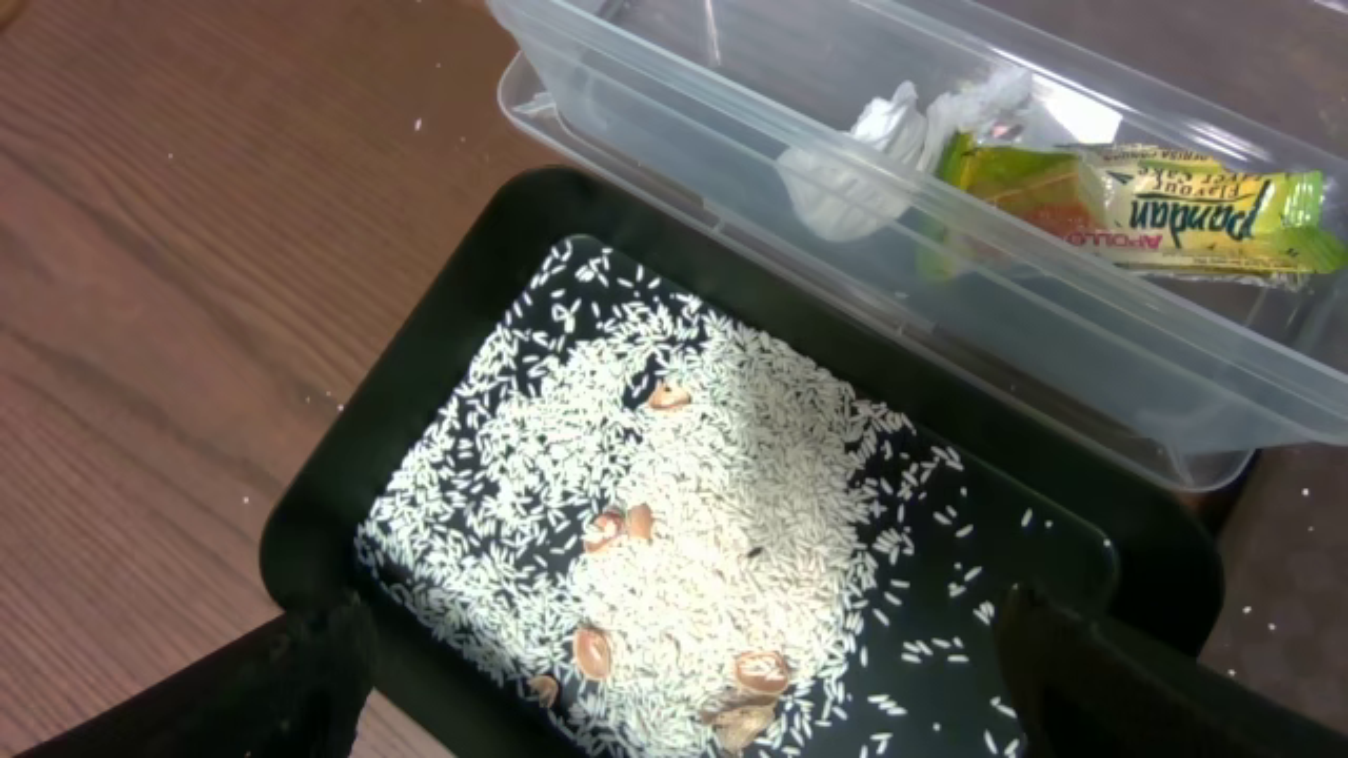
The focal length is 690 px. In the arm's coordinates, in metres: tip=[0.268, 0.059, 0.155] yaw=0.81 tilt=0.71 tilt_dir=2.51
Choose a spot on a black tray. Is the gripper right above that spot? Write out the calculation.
Black tray: at (554, 207)
Spot straight below the gripper: (724, 580)
Offset right in the image: about -0.066 m
Offset up in the image: about 0.143 m
Image right, in the arm's axes = (cos(yaw), sin(yaw)) = (cos(0.81), sin(0.81)) = (0.689, 0.724)
Image up, in the arm's axes = (-sin(yaw), cos(yaw)) = (-0.724, 0.689)
Move = offset right * image right + offset up * image up = -0.066 * (0.689, 0.724) + 0.143 * (-0.724, 0.689) = (-0.149, 0.051) m
Target = tip + move = (0.268, 0.059) + (-0.149, 0.051) = (0.119, 0.110) m
Distance to move = sqrt((-0.149)^2 + 0.051^2) = 0.157 m
Lined up (within 0.02 m)? 0.157 >= 0.02, so no
